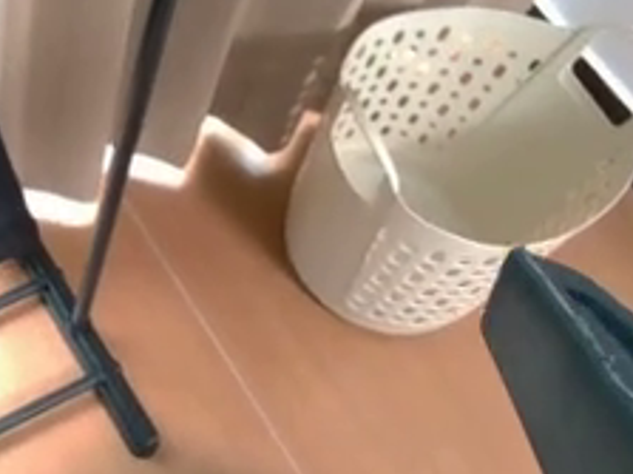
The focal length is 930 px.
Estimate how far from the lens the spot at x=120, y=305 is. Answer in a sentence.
The camera's distance to the spot at x=120, y=305 comes out to 1.31 m.
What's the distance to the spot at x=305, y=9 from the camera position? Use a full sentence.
Looking through the camera, the spot at x=305, y=9 is about 1.26 m away.
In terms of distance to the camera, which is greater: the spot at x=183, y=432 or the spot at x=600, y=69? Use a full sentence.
Of the spot at x=183, y=432 and the spot at x=600, y=69, the more remote from the camera is the spot at x=600, y=69.
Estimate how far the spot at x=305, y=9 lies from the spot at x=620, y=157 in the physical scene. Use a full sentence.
The estimated distance from the spot at x=305, y=9 to the spot at x=620, y=157 is 0.47 m.
